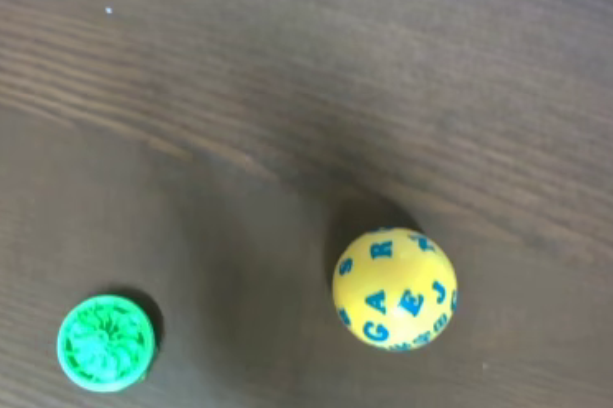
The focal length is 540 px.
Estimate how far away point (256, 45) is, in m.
0.36
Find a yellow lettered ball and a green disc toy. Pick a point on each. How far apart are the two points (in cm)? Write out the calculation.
Yellow lettered ball: at (394, 270), depth ≈ 26.3 cm
Green disc toy: at (104, 344), depth ≈ 28.6 cm
Difference across the image ≈ 15.4 cm
Depth difference = 28.6 - 26.3 = 2.3 cm
Distance = sqrt(difference across the image^2 + depth difference^2) = sqrt(15.4^2 + 2.3^2) = 15.6 cm
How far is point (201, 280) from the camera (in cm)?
32.2
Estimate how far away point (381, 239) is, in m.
0.28
